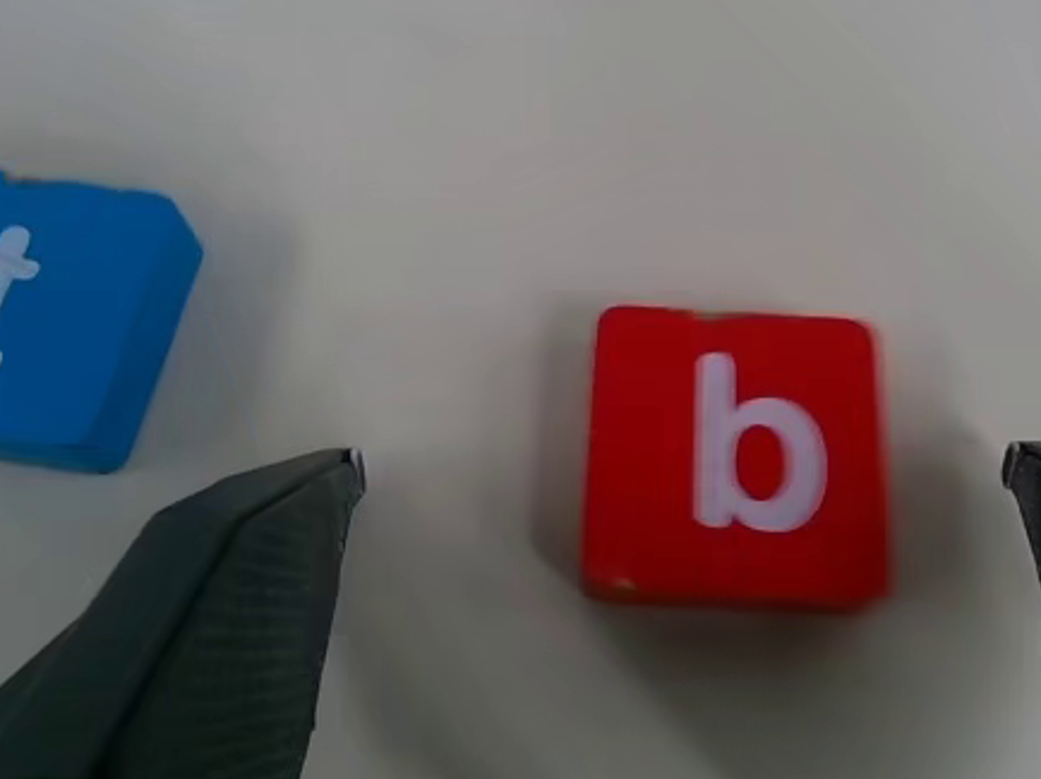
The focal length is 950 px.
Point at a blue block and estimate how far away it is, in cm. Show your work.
Location: (34, 291)
Opposite edges: (11, 460), (51, 182)
Size in pixels = √((51 - 11)² + (460 - 182)²) = 281 px
Physical size ≈ 3.1 cm
Depth = focal length · physical size / size in pixels = 950 · 3.1 / 281 = 10.5 cm
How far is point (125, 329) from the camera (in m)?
0.097
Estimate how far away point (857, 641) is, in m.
0.101
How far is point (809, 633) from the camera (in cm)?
10.1
